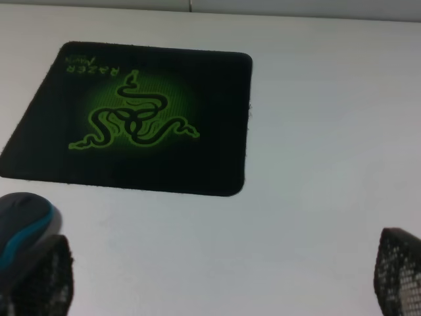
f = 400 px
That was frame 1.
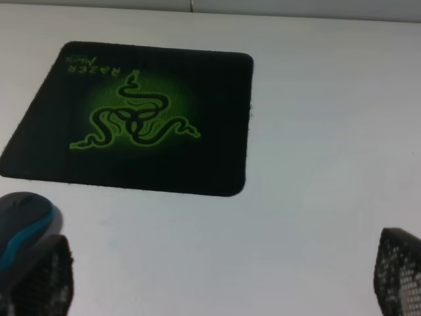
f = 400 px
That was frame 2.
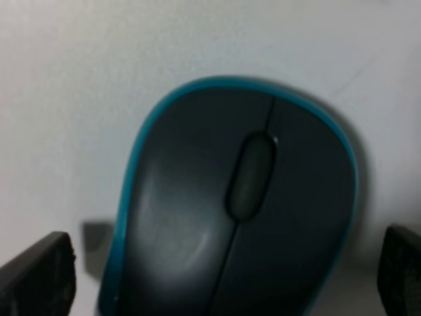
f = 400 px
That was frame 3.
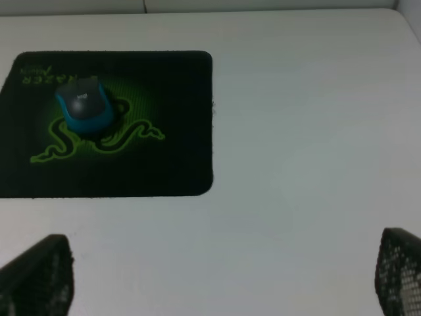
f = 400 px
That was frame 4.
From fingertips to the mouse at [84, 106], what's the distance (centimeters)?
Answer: The mouse at [84, 106] is 37.4cm away.
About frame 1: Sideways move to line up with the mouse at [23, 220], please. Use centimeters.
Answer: 17.1cm to the left, approximately.
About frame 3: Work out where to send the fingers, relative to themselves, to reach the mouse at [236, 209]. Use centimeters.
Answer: 0.2cm to the right, 3.0cm up and 2.3cm back.
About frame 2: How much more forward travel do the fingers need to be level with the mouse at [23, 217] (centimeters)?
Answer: Roughly 23.3cm.
